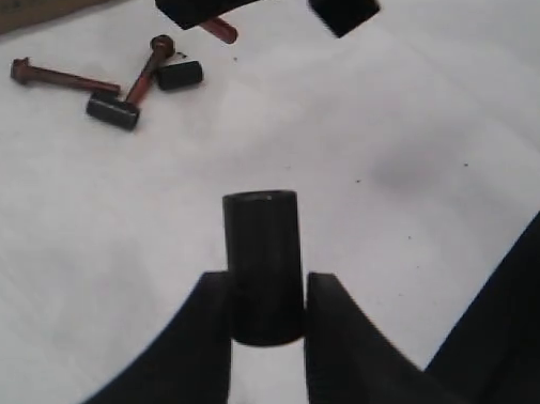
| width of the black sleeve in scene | 17 millimetres. |
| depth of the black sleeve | 116 millimetres. |
